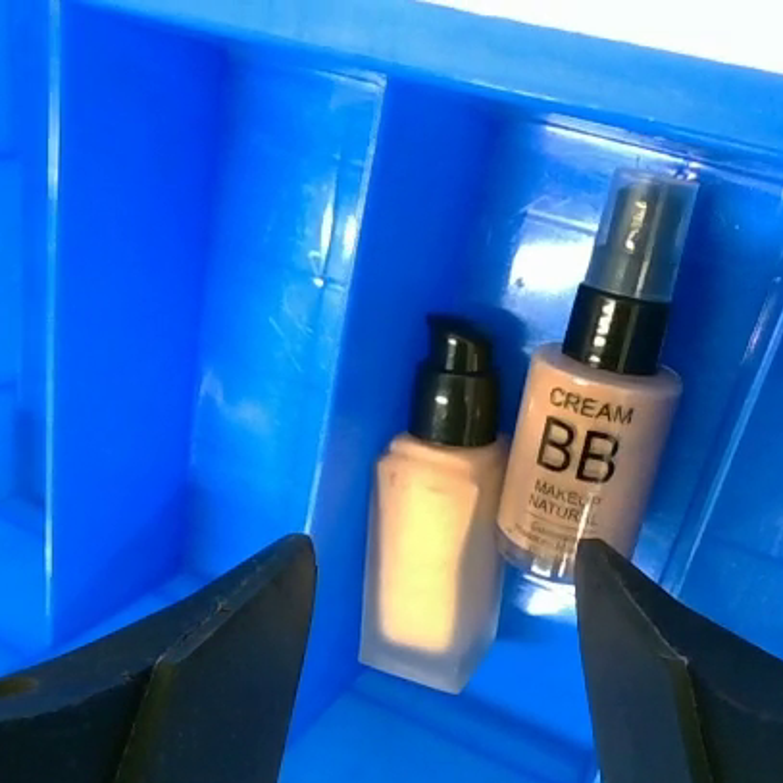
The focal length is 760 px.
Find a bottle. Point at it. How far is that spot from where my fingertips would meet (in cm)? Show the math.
Where the fingertips would meet: at (441, 553), depth ≈ 14.9 cm
Bottle: at (597, 408), depth ≈ 16.6 cm
Forward = object depth − fingertip depth = 16.6 − 14.9 = 1.7 cm
Right of the fingertips ≈ 3.3 cm
Down from the fingertips ≈ -2.9 cm
Distance = √(forward² + right² + down²) = √(1.7² + 3.3² + (-2.9)²) = 4.7 cm
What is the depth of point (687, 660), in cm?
8.4
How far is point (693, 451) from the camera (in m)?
0.196
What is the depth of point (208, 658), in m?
0.091
